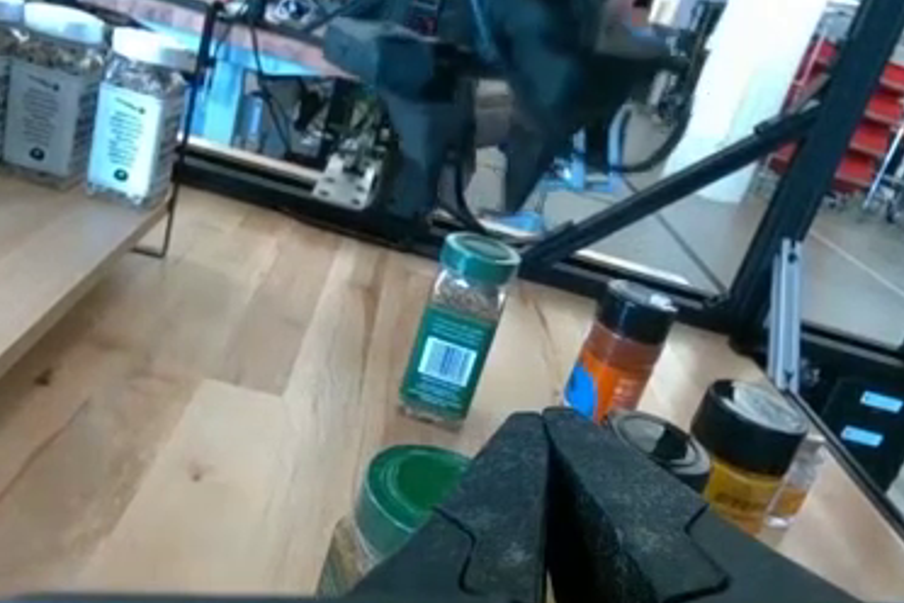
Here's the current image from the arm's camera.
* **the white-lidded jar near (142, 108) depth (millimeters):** 493
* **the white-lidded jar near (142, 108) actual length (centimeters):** 10.6
